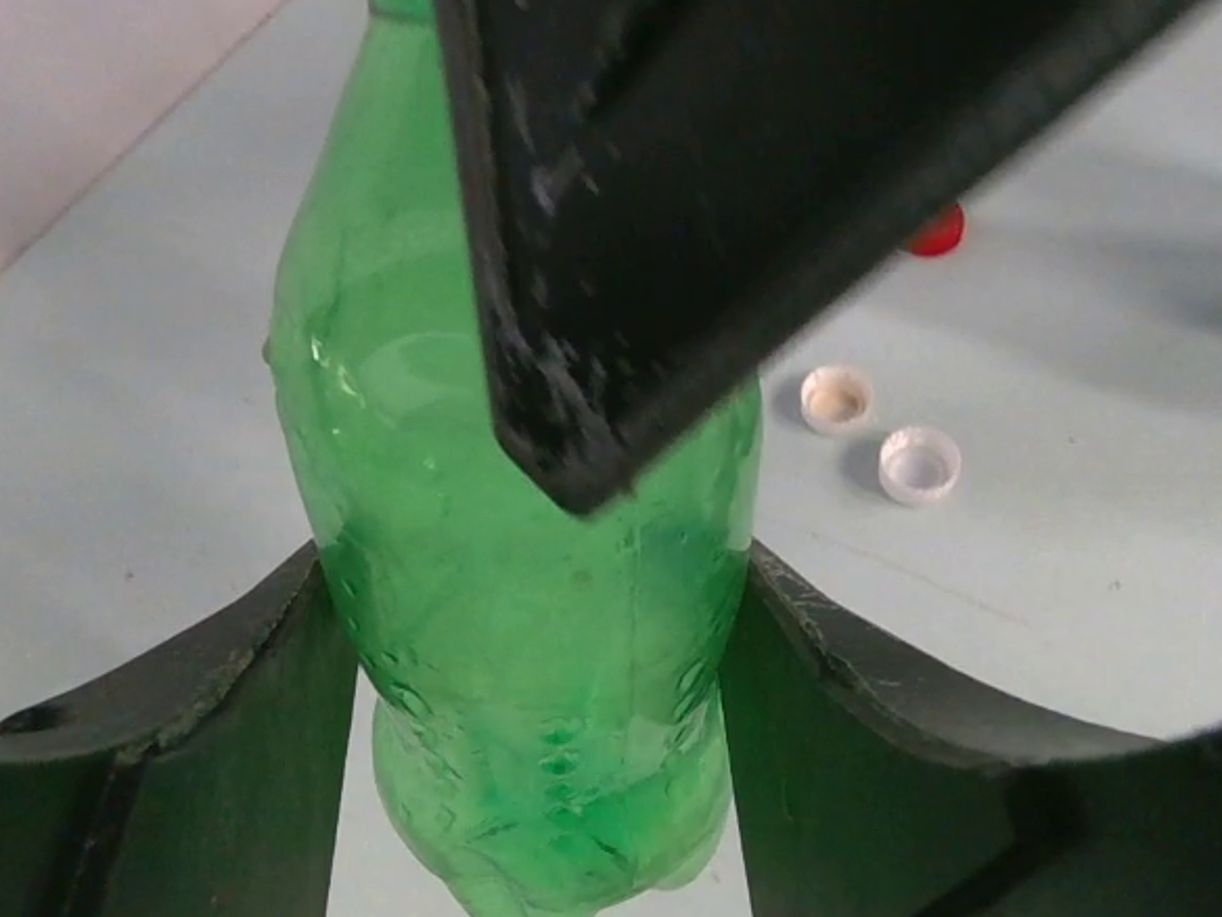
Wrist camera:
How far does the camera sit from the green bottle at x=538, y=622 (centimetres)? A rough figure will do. 10
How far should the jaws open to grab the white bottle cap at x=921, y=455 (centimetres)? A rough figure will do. 3
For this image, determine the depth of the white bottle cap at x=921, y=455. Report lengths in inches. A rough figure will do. 15
